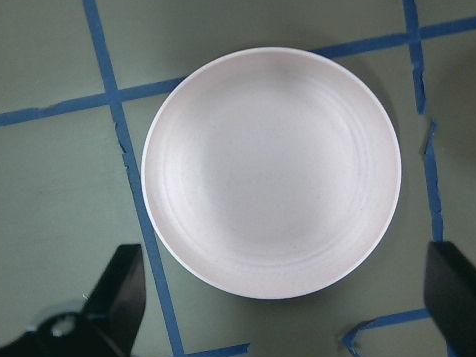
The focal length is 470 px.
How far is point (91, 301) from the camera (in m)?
0.113
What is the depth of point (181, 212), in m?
0.380
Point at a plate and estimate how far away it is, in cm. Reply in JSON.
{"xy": [272, 168], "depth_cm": 38.0}
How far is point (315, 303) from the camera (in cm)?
40.8
